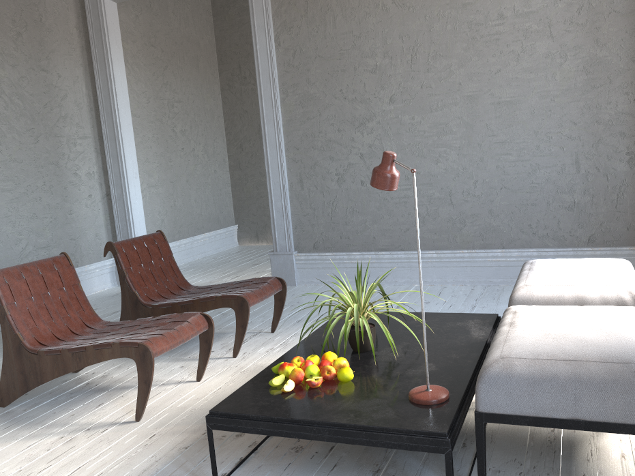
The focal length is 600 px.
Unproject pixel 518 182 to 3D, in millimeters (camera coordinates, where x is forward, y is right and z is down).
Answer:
(4562, 1534, -424)

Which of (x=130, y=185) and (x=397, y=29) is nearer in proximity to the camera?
(x=397, y=29)

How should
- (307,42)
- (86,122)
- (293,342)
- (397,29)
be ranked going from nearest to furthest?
(293,342), (397,29), (307,42), (86,122)

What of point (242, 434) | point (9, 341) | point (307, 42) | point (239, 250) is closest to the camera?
point (242, 434)

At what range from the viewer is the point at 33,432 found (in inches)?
110

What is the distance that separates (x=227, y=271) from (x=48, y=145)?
2098mm

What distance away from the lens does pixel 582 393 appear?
1.71m

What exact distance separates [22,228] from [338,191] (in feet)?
8.88

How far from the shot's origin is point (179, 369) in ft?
11.3

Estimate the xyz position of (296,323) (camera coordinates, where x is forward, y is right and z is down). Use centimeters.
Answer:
(417, -15, 59)

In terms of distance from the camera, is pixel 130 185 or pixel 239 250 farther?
pixel 239 250

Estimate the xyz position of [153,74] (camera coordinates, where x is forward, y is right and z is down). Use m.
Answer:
(6.85, -1.84, -1.83)

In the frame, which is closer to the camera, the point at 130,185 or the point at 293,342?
the point at 293,342

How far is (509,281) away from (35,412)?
11.1 feet

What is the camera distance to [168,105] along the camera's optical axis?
7.08 metres

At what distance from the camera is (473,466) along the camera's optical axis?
2103 mm

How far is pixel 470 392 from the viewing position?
6.86 feet

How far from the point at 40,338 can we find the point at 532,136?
3.54 m

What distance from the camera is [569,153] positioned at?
14.4ft

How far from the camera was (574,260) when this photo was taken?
123 inches

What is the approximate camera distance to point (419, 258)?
1.97m

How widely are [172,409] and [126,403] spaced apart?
0.95ft

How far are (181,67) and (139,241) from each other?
3.95 metres
